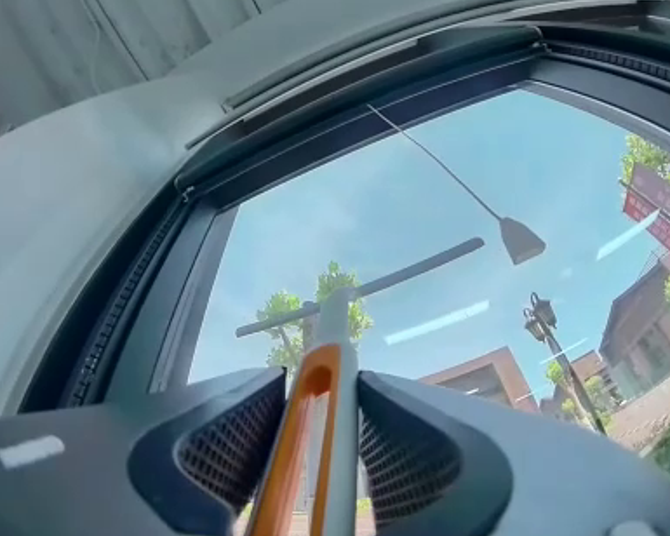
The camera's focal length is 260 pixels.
the depth at pixel (169,336)?
Options: 0.123 meters | 0.558 meters | 0.203 meters | 0.337 meters
0.337 meters
From where this photo was taken, how far away is pixel (361,107)?
Options: 0.579 meters | 0.412 meters
0.412 meters
What's the distance to pixel (234,448) from the camera position?
Options: 0.042 meters | 0.072 meters
0.072 meters
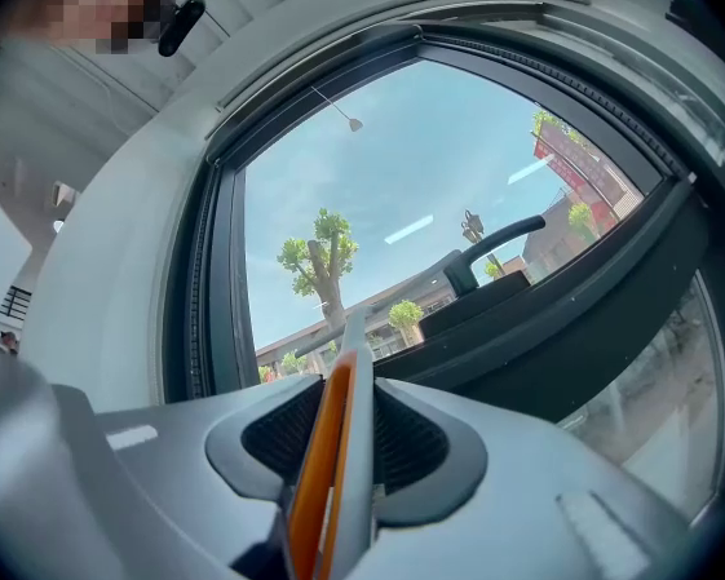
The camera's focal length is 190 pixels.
the depth at pixel (308,401)?
Options: 0.088 meters | 0.153 meters
0.088 meters
From where this photo was taken, how far away is pixel (291,383)?
Options: 0.060 meters | 0.086 meters
0.086 meters
What's the distance to pixel (242,397) from the camera position?
Options: 0.033 meters | 0.064 meters
0.064 meters
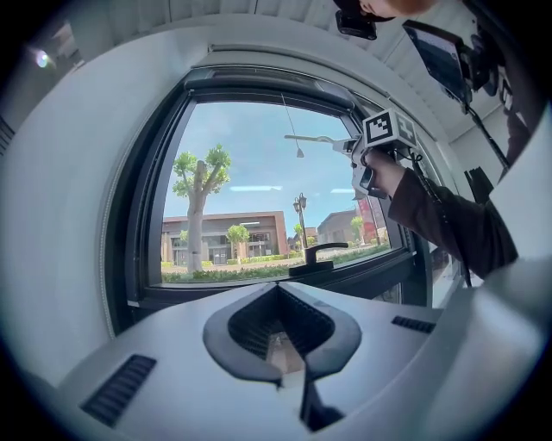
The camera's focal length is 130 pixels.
the depth at pixel (314,230)?
Options: 0.147 meters | 0.241 meters | 0.396 meters
0.396 meters
From where this photo was taken, how far away is pixel (382,278)?
Options: 0.139 meters | 0.288 meters
0.288 meters
What's the distance to pixel (301,128) from the camera position?
Options: 0.350 meters | 0.508 meters
0.508 meters
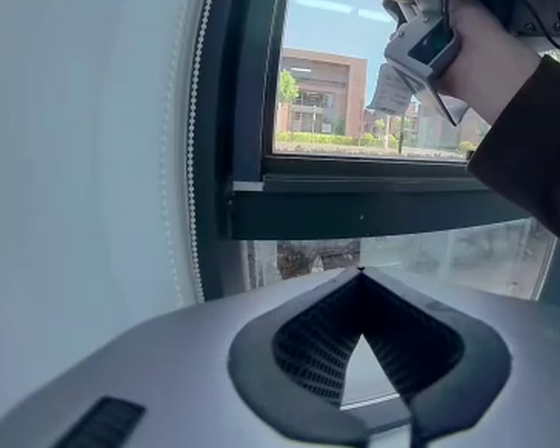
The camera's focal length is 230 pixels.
the depth at pixel (368,216)?
Options: 0.429 meters | 0.286 meters
0.286 meters
From where this photo was taken, how far away is pixel (202,254)?
Options: 0.430 meters | 0.267 meters
0.267 meters
What's the distance to pixel (251,234) from the camera position?
Options: 0.604 meters | 0.302 meters
0.302 meters
